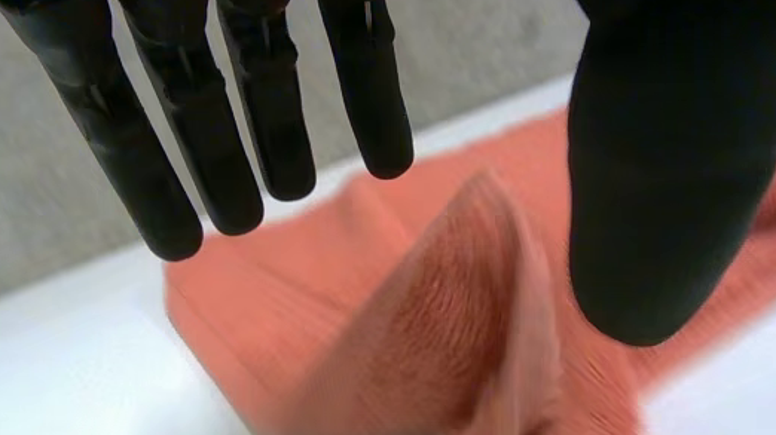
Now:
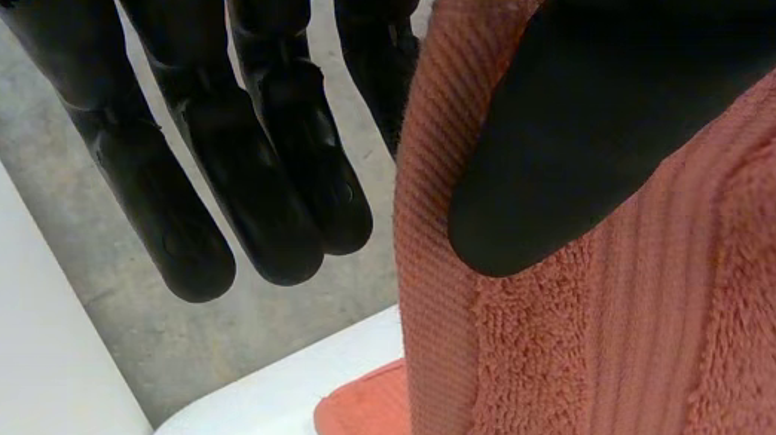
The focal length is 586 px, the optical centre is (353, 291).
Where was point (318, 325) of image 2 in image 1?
[78, 250]
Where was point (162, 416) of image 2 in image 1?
out of view
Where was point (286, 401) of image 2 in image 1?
[12, 325]
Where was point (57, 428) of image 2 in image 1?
out of view
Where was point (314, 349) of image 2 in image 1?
[68, 274]
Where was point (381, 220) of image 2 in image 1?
hidden
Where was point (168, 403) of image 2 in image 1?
out of view
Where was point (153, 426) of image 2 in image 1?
out of view
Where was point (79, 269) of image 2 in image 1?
out of view
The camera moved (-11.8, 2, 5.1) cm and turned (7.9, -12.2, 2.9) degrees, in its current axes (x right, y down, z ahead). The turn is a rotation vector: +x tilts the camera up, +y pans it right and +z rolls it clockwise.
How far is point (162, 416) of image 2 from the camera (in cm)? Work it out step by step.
In image 1: out of view, so can't triangulate
Estimated depth ≈ 59.2 cm
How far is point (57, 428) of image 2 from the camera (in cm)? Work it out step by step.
In image 1: out of view, so can't triangulate
Estimated depth ≈ 40.6 cm
